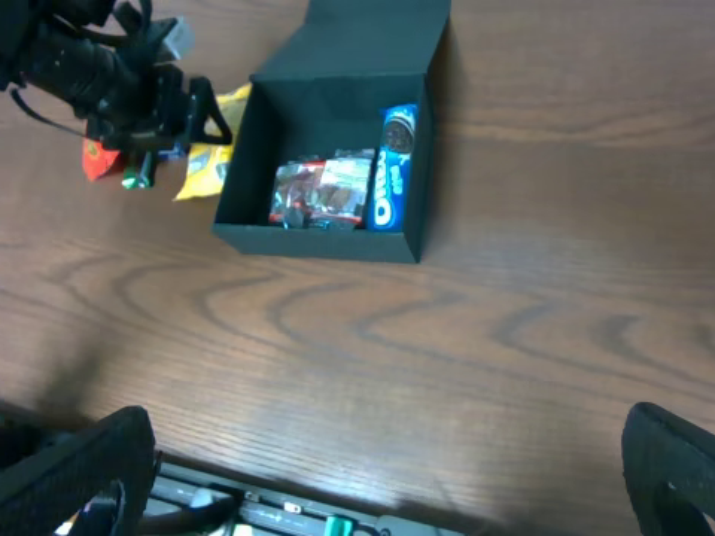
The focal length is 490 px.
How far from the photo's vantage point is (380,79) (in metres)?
0.50

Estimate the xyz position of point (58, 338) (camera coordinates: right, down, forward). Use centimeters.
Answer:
(-35.3, 8.4, 58.7)

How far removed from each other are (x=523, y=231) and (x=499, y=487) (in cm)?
24.1

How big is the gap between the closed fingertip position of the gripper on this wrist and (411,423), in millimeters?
372

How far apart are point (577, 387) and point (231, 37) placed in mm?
634

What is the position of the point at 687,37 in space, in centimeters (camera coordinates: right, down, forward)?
(36.2, -25.2, 50.6)

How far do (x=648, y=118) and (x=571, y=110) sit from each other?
0.254ft

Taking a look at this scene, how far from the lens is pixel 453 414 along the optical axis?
43.9 centimetres

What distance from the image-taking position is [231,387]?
507mm

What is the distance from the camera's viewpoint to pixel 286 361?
501mm

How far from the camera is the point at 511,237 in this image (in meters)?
0.48

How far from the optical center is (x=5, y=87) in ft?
1.24

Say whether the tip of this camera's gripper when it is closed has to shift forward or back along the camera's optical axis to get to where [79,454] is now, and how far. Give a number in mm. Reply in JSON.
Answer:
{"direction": "back", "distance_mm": 18}

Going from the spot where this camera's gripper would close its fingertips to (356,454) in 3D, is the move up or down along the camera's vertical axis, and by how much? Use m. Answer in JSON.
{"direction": "down", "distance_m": 0.140}

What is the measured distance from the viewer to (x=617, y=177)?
0.47m

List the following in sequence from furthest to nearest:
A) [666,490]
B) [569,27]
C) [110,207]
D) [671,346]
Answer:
[110,207]
[569,27]
[671,346]
[666,490]

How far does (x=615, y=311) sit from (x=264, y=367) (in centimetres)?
34.7

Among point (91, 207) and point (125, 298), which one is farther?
point (91, 207)

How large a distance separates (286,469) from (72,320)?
0.33 metres

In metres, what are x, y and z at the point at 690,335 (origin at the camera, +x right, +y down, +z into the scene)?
(0.292, 0.060, 0.408)

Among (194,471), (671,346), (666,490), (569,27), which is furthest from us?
(569,27)

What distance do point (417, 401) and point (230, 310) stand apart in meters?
0.23

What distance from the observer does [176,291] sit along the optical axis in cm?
56.7

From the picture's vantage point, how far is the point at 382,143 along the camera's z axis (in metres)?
0.51

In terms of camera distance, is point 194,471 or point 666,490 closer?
point 666,490

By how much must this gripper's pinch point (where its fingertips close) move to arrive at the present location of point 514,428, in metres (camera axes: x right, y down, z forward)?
(0.135, 0.107, 0.327)

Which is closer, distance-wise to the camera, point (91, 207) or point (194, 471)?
point (194, 471)
